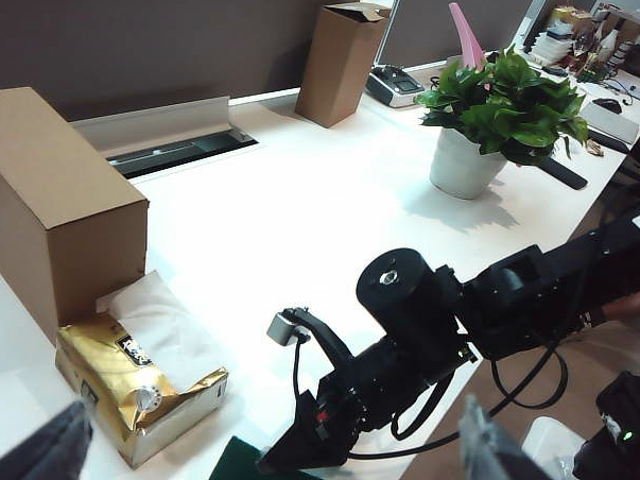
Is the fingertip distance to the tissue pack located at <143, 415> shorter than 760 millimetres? Yes
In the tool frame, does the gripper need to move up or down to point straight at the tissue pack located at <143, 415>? Down
